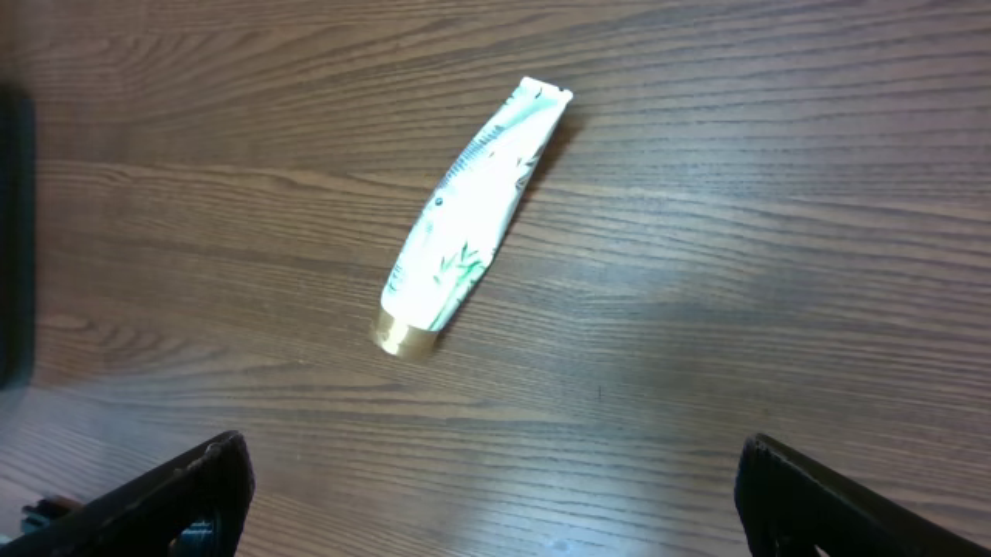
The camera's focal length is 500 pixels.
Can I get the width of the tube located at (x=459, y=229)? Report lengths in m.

It measures about 0.056 metres.

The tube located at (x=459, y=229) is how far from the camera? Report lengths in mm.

Maybe 335 millimetres.

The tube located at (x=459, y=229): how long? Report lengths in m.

About 0.209 metres, I think.

